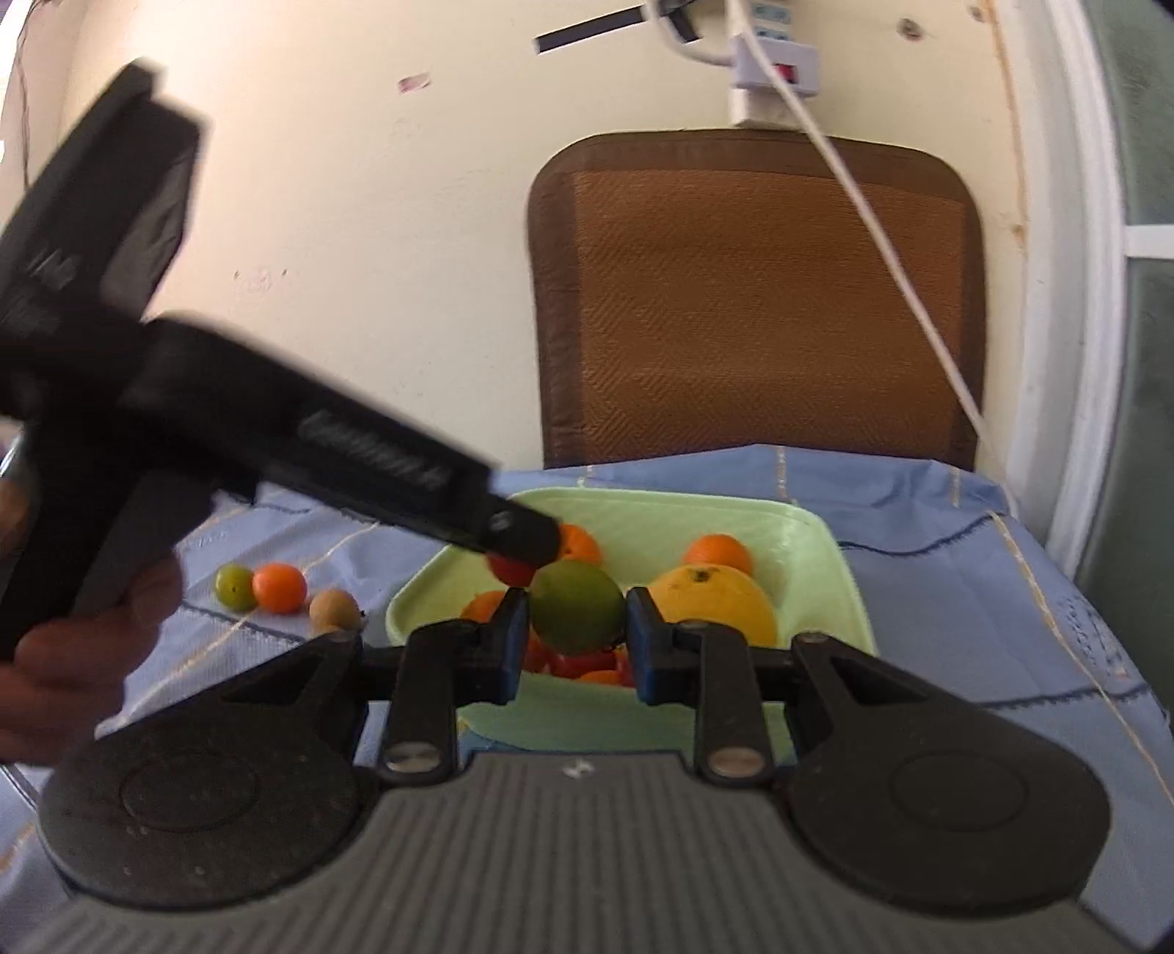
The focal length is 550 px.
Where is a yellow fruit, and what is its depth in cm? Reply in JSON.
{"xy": [698, 591], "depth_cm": 18.9}
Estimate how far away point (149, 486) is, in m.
0.097
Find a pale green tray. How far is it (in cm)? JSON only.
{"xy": [642, 531], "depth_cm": 30.5}
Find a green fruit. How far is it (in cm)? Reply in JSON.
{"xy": [577, 604], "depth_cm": 13.5}
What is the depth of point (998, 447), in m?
0.384
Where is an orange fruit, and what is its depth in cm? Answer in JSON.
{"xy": [715, 548], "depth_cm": 27.0}
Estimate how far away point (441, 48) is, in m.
0.383
